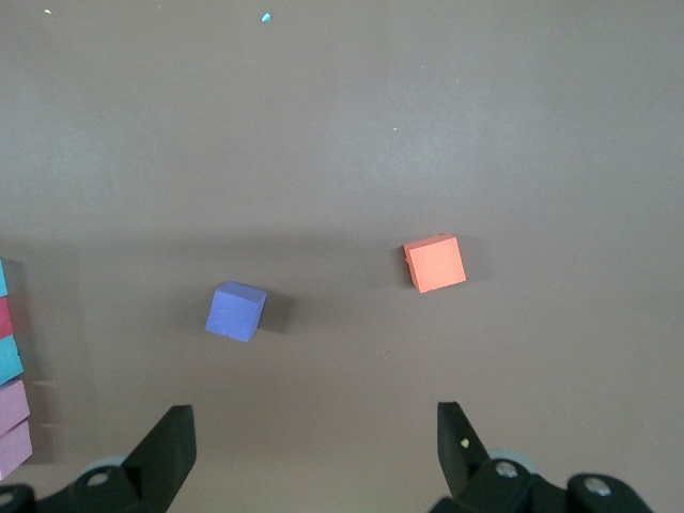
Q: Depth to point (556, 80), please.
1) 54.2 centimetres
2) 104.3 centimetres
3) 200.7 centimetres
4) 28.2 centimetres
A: 1
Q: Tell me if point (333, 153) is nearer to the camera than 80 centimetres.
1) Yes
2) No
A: 1
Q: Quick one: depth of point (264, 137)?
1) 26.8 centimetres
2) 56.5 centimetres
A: 2
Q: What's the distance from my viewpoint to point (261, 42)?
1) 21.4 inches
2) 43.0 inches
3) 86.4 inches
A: 1
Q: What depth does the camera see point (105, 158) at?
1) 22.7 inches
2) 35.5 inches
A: 1
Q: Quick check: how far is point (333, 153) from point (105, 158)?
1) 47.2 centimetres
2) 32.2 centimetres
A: 2
